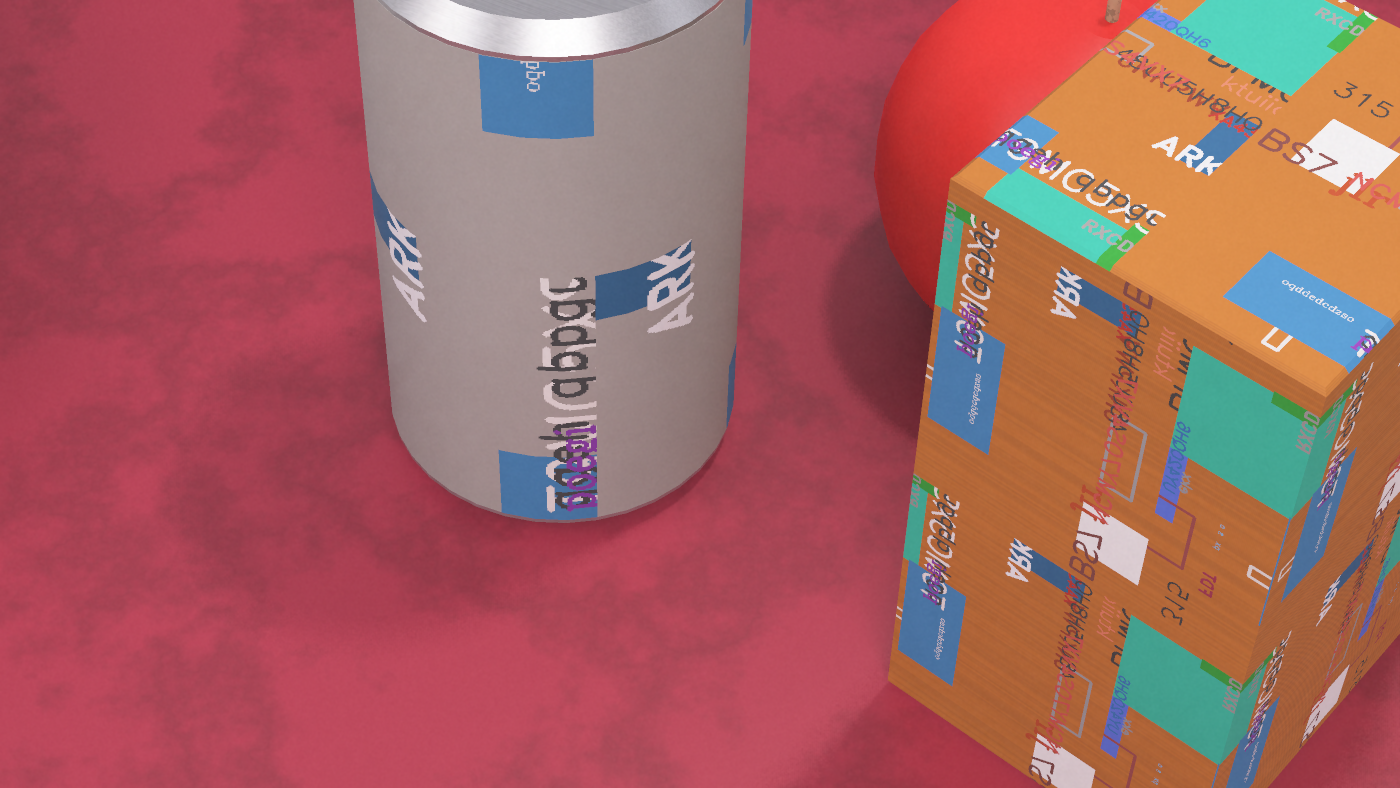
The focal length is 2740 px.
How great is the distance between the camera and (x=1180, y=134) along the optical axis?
0.403 m

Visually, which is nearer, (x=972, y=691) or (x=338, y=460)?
(x=972, y=691)

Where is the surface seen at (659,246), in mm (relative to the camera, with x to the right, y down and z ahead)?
(-7, -25, 461)

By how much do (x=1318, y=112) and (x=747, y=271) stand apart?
0.565 feet

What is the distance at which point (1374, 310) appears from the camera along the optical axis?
1.247 feet

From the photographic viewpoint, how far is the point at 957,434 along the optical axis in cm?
43.2

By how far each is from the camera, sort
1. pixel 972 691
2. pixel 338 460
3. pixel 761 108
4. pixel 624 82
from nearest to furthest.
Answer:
pixel 624 82, pixel 972 691, pixel 338 460, pixel 761 108

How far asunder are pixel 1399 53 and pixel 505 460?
0.174 meters

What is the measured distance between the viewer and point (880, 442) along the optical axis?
52.7 centimetres

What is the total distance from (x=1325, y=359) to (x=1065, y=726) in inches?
4.23

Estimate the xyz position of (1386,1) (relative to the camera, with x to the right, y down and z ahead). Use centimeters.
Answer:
(15.5, -8.8, 61.8)

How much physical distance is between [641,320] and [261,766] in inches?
4.00

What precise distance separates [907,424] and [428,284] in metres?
0.108

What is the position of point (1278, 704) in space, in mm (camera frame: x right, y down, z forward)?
(94, 51, 447)

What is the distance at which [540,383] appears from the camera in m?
0.478

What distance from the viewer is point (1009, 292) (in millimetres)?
403

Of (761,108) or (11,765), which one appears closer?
(11,765)

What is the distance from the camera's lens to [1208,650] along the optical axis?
42.0 centimetres

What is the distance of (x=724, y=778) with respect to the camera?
476 mm

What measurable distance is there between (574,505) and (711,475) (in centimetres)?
3.1

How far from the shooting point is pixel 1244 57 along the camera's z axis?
0.415 meters

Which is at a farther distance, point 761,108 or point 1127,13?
point 761,108

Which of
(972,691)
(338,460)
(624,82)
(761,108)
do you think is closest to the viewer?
(624,82)
